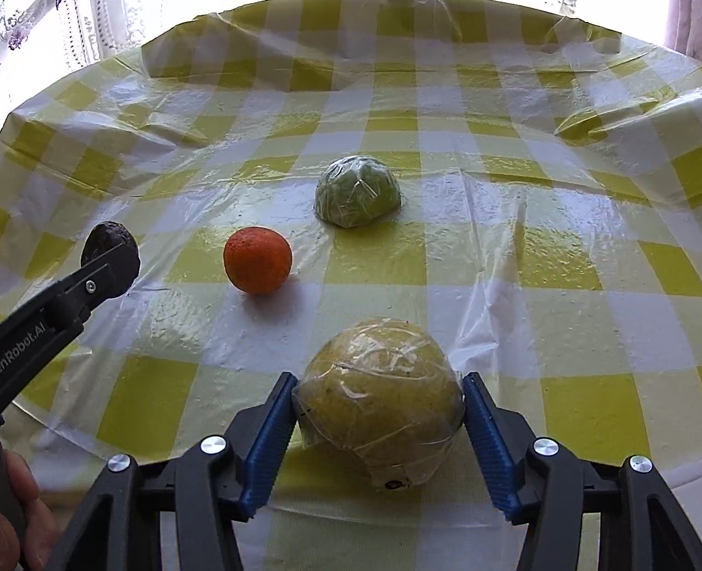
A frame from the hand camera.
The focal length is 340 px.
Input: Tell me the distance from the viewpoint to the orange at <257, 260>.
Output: 16.9 cm
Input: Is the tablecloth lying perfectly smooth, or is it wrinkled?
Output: It is wrinkled, with visible creases and folds.
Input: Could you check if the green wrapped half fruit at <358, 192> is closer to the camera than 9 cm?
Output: No
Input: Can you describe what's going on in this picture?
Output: Two dark gripper fingers are on either side of a round yellowish item wrapped in clear plastic, on a table with a yellow and white checked cover. Farther back are an orange round fruit and a green item in clear wrap. At the left, part of a hand is visible beside a black tool with a dark object at its tip.
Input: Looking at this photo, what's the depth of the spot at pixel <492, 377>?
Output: 13.3 cm
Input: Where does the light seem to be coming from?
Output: Bright daylight from the back
